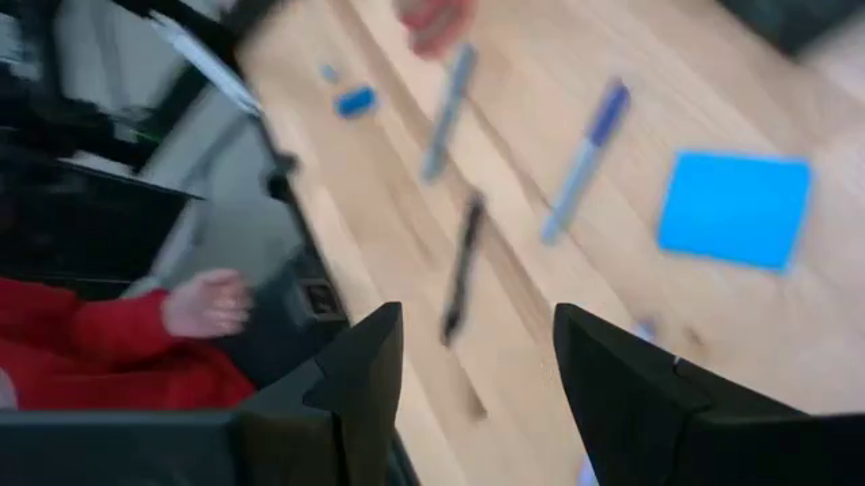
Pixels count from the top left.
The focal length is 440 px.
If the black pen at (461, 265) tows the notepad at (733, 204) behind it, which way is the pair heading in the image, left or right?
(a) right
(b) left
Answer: b
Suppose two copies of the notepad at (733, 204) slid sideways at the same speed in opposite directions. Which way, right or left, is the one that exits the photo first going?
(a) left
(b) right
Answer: b
